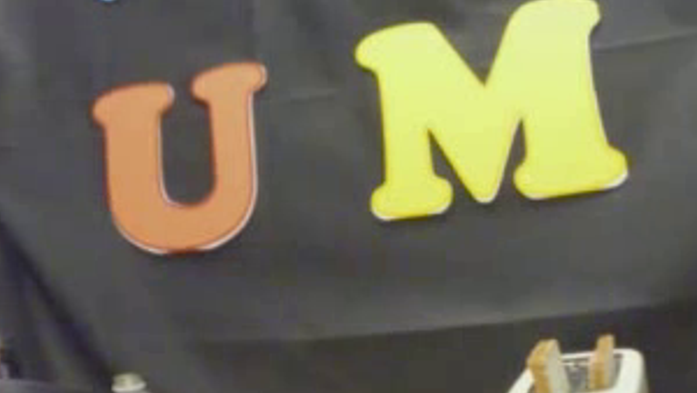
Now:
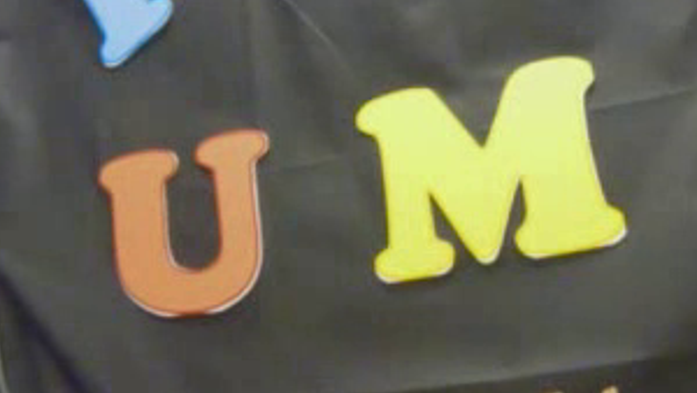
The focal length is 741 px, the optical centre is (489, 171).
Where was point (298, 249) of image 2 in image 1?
[293, 185]
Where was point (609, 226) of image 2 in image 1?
[610, 169]
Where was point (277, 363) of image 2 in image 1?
[269, 302]
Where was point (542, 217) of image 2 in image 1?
[542, 157]
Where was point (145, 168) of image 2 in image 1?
[140, 101]
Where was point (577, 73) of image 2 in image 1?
[582, 12]
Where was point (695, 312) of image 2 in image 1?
[695, 260]
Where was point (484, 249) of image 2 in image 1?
[482, 188]
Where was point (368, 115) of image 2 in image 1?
[367, 49]
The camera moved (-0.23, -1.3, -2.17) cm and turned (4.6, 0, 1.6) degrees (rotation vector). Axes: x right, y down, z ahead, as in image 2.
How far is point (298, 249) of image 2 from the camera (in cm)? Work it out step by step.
In image 1: (293, 185)
Lens distortion: too large to triangulate
Estimated depth ≈ 106.2 cm
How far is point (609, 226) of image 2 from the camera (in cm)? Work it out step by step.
In image 1: (610, 169)
Lens distortion: too large to triangulate
Estimated depth ≈ 98.8 cm
